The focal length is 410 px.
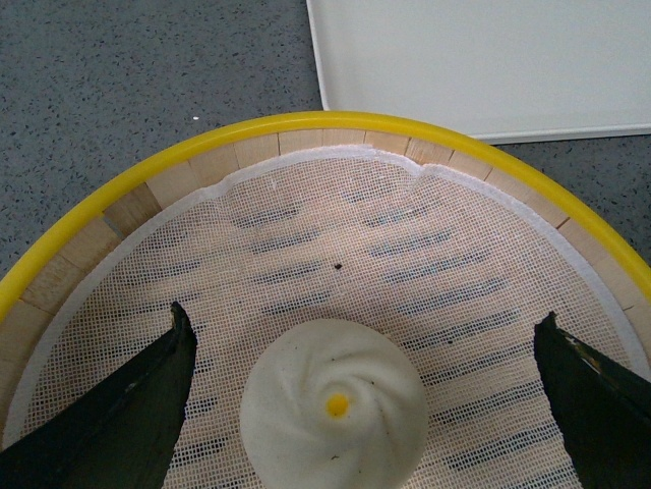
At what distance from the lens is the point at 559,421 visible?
0.294 feet

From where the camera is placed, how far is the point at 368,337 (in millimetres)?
127

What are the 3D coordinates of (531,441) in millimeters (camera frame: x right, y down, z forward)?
(70, 65, 137)

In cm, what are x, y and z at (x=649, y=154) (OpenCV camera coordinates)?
(18.9, -5.6, 23.4)

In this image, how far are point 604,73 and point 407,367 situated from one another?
26.7 centimetres

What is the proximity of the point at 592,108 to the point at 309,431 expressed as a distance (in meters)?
0.263

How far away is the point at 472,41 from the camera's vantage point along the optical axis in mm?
279

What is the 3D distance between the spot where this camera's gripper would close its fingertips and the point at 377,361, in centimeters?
2.2

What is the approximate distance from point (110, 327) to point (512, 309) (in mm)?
150

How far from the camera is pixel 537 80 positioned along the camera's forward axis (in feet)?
0.861

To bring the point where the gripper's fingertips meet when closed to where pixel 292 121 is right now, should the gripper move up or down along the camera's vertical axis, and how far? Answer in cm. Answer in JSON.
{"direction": "up", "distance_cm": 6.9}

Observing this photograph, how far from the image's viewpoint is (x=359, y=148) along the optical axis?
0.534 ft

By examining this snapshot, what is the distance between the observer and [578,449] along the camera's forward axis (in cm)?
8.4

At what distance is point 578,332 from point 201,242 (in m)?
0.148

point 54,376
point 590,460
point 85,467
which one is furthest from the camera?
point 54,376

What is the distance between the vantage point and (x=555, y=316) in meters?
0.153

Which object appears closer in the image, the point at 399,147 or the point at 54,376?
the point at 54,376

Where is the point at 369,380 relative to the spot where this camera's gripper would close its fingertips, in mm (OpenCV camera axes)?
(4, 15, 13)

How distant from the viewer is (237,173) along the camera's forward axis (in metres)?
0.161

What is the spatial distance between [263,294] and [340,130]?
7.0 cm

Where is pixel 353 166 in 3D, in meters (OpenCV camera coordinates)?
(0.012, -0.035, 0.168)

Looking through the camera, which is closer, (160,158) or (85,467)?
(85,467)

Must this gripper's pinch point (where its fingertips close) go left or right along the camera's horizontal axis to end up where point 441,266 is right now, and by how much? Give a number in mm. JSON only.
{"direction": "right", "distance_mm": 39}

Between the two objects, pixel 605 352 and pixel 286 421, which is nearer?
pixel 286 421

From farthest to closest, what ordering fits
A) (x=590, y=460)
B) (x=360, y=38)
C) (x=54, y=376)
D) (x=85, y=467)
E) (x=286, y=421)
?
1. (x=360, y=38)
2. (x=54, y=376)
3. (x=286, y=421)
4. (x=590, y=460)
5. (x=85, y=467)

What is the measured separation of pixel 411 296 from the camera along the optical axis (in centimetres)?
15.9

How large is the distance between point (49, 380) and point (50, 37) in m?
0.242
